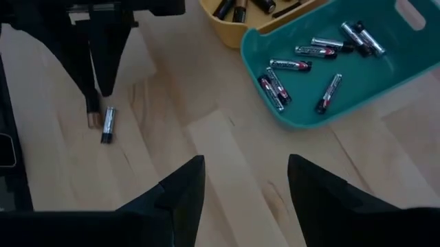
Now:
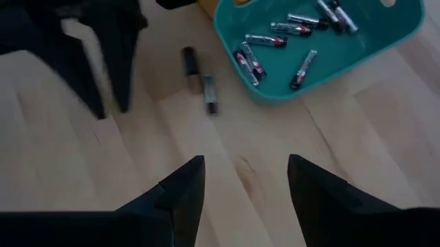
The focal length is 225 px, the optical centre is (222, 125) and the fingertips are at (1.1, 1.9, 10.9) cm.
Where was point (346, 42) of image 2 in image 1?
[372, 64]
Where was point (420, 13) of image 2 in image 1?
out of view
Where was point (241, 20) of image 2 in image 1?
[266, 46]
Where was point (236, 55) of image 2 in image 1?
[261, 81]
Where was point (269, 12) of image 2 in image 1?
[292, 37]
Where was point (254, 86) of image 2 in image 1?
[279, 112]
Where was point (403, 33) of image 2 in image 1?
[437, 59]
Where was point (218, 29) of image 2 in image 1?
[243, 57]
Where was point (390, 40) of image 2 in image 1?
[422, 64]
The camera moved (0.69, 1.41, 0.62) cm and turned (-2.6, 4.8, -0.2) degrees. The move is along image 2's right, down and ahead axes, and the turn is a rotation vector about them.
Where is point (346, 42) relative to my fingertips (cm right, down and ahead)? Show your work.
Match in image 1: (372, 64)
Lens distortion: small
Corrected for the turn = (372, 64) rotated by (2.6, -4.8, 0.2) degrees = (348, 57)
Shift in y = 57 − 42 = 15 px
Pixels from centre = 57 − 125 = -68 px
Depth = (focal length × move down − pixels from centre × move ahead) / shift = (225 × 1.41 − (-68) × 0.62) / 15 = (317.25 − (-42.16)) / 15 = 359.41 / 15 = 24.0 cm
Right of the camera ≈ 13.4 cm
Down from the camera ≈ -8.9 cm
From the fingertips = (right, down, depth) − fingertips = (13.4, -8.9, 24.0) − (1.1, 1.9, 10.9) = (12.3, -10.8, 13.1) cm
Is that point where the fingertips would close? no
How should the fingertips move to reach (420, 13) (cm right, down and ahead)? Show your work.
Match in image 1: out of view, so can't triangulate
Estimated depth ≈ 17.3 cm
Right of the camera ≈ 15.4 cm
Down from the camera ≈ -8.7 cm
From the fingertips = (right, down, depth) − fingertips = (15.4, -8.7, 17.3) − (1.1, 1.9, 10.9) = (14.3, -10.6, 6.4) cm
Is that point where the fingertips would close? no
